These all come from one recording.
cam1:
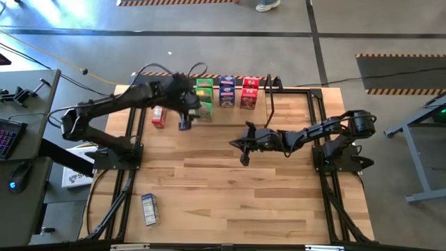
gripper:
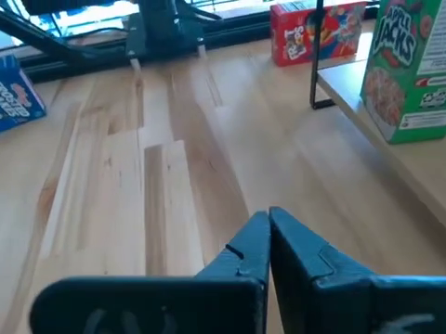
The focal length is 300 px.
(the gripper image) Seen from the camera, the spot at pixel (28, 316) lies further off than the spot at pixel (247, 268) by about 15.6 cm.
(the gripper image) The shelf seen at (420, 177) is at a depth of 20.2 cm.
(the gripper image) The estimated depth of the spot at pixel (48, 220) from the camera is 28.0 cm.
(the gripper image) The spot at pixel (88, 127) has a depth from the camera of 38.1 cm.
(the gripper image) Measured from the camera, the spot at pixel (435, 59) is 18.1 cm away.
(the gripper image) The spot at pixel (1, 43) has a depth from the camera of 58.4 cm.
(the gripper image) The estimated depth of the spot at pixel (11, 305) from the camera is 22.5 cm.
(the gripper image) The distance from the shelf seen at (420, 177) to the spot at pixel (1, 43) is 71.2 cm.
